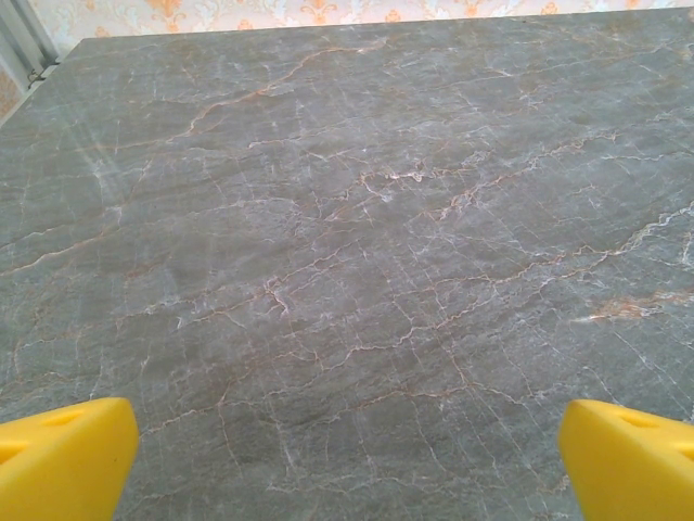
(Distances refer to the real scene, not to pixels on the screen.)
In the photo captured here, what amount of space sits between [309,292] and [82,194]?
0.532 feet

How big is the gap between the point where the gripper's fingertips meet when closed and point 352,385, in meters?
0.079

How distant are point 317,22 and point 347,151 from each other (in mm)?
207

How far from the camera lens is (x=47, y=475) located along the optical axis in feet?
0.224

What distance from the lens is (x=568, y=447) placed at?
92 mm

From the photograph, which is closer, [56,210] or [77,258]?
[77,258]

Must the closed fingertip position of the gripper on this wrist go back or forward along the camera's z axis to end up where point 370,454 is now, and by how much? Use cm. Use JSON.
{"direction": "forward", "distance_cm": 6.0}

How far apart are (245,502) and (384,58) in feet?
1.059

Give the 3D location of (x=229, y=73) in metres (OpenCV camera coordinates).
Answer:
(-0.091, -0.152, 0.344)

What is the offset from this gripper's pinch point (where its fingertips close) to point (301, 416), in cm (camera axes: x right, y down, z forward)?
(-1.6, 2.5, 7.0)

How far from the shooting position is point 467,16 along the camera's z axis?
15.49 inches

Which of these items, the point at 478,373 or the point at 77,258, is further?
the point at 77,258

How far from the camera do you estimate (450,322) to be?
0.610ft

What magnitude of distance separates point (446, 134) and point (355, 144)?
2.32 inches

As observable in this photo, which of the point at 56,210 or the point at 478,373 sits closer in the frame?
the point at 478,373

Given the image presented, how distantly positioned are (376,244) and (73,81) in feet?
1.014

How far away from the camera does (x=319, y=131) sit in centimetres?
28.3

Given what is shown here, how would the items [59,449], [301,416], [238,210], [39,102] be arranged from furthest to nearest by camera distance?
[39,102] → [238,210] → [301,416] → [59,449]

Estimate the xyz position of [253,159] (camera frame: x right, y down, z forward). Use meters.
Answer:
(-0.056, -0.064, 0.268)

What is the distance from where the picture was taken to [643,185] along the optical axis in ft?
0.763

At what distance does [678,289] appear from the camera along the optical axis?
18.9 cm

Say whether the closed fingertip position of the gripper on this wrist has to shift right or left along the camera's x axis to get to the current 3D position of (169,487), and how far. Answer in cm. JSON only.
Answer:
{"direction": "left", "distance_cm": 6.3}

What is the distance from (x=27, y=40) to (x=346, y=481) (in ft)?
1.590

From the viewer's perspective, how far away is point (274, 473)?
15.2cm

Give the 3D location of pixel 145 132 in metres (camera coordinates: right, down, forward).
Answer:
(-0.136, -0.089, 0.295)

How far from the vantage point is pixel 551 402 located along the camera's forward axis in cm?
16.2

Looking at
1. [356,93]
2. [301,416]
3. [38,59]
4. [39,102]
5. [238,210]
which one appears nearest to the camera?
[301,416]
